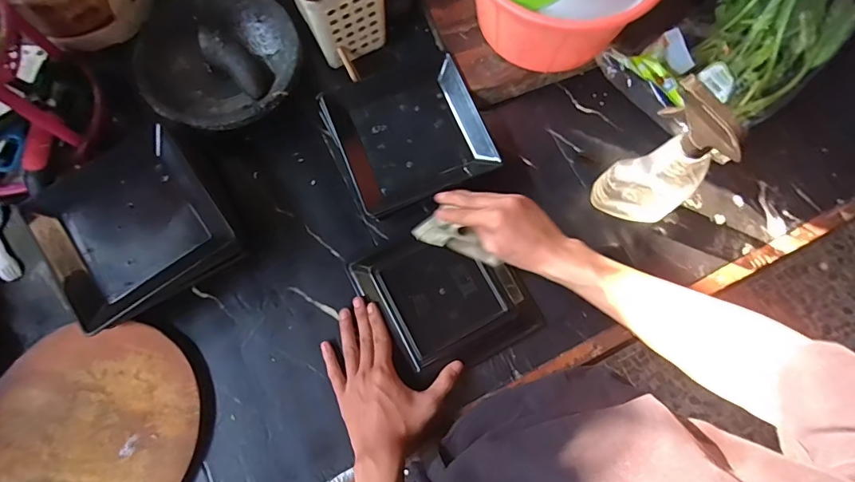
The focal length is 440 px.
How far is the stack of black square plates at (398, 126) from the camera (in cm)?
62.3
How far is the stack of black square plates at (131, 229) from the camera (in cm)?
56.3
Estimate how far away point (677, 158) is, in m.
0.475
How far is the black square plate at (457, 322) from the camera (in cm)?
56.6
